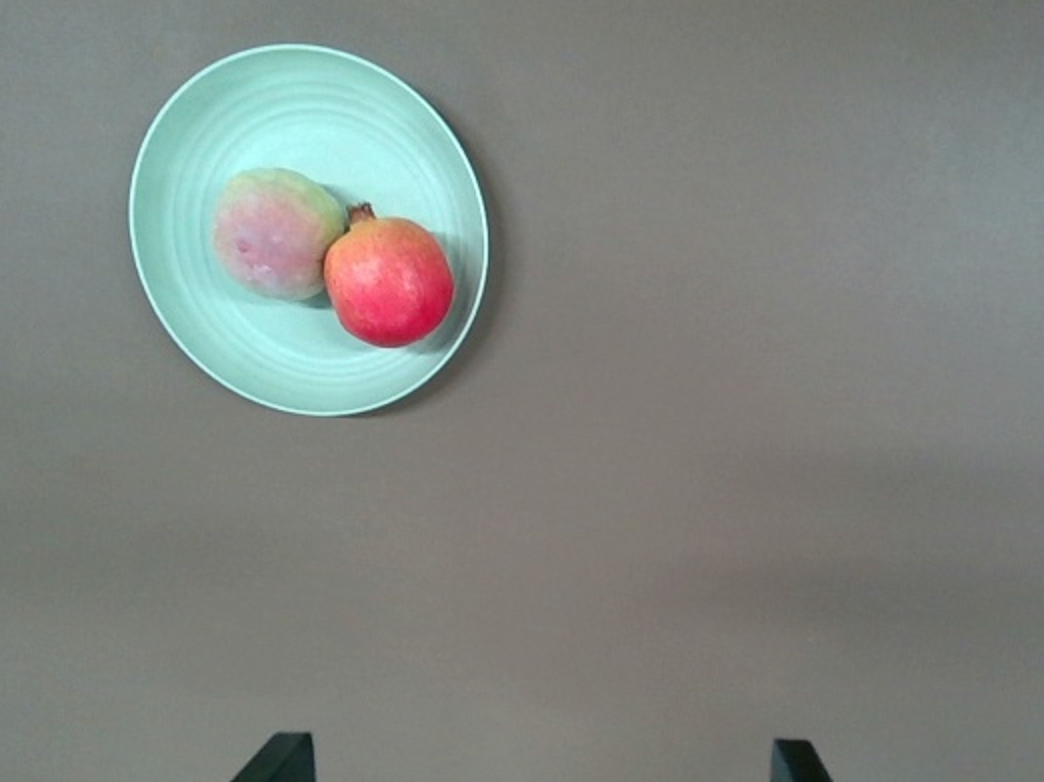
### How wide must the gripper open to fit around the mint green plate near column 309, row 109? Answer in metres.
0.227 metres

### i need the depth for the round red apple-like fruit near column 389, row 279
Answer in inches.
17.8 inches

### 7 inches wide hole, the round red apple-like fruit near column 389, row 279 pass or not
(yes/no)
yes

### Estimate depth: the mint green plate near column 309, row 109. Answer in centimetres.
48.9 centimetres

